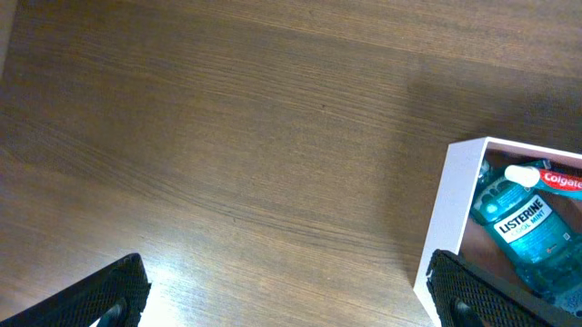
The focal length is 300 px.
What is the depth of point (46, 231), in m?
0.46
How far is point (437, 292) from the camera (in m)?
0.09
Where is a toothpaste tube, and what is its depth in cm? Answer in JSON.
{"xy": [562, 184], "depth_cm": 30.1}
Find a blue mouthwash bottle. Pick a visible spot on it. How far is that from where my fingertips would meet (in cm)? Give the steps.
Where the fingertips would meet: at (289, 268), depth ≈ 9.5 cm
Blue mouthwash bottle: at (540, 244), depth ≈ 31.5 cm
Forward = object depth - fingertip depth = 31.5 - 9.5 = 22.0 cm
Right of the fingertips ≈ 26.9 cm
Down from the fingertips ≈ 5.3 cm
Total distance = sqrt(forward^2 + right^2 + down^2) = sqrt(22.0^2 + 26.9^2 + 5.3^2) = 35.2 cm
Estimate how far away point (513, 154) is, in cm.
33.9
